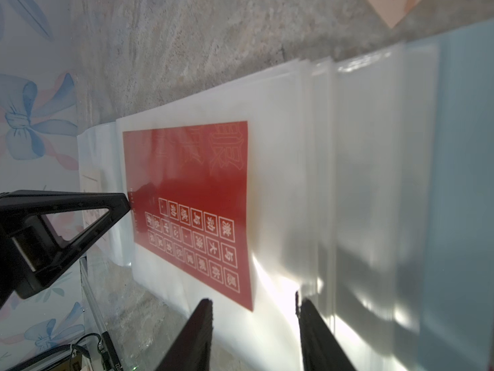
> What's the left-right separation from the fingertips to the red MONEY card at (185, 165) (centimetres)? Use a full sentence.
The arm's lateral step to align the jaws with the red MONEY card at (185, 165) is 5.1 cm to the left.
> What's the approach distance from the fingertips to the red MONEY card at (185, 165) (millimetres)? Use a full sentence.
The along-axis distance from the fingertips to the red MONEY card at (185, 165) works out to 78 mm.
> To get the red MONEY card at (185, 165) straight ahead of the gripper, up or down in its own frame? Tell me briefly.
Move the gripper up.
